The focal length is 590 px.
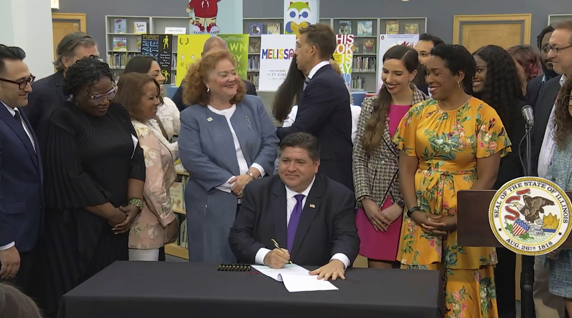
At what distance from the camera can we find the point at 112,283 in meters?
2.19

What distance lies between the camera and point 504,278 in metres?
3.35

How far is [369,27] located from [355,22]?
0.33 m

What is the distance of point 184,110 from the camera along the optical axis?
10.5 feet

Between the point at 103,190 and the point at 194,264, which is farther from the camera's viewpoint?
the point at 103,190

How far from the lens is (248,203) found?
8.93 ft

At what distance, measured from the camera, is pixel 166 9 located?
13023 millimetres

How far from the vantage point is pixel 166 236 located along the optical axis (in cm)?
316

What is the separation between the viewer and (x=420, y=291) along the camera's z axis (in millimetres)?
2094

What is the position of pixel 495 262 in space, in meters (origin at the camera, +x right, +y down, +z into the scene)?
(0.97, 0.47, 2.74)

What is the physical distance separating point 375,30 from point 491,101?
990 centimetres

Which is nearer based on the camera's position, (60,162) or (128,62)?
(60,162)

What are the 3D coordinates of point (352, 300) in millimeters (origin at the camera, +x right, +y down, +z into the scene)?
(225, 477, 2002)

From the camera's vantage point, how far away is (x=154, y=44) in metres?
7.80

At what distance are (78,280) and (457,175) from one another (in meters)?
1.85

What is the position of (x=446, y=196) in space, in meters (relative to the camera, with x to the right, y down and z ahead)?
(0.72, 0.17, 2.68)

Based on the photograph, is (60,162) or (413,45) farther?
(413,45)

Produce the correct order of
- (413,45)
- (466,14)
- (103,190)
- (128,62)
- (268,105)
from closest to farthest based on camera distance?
(103,190) < (128,62) < (268,105) < (413,45) < (466,14)

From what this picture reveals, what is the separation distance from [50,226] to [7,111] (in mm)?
577

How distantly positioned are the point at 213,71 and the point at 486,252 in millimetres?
1623

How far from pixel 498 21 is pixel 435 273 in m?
11.4

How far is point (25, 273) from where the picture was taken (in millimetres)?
2699

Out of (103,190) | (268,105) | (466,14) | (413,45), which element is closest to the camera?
(103,190)
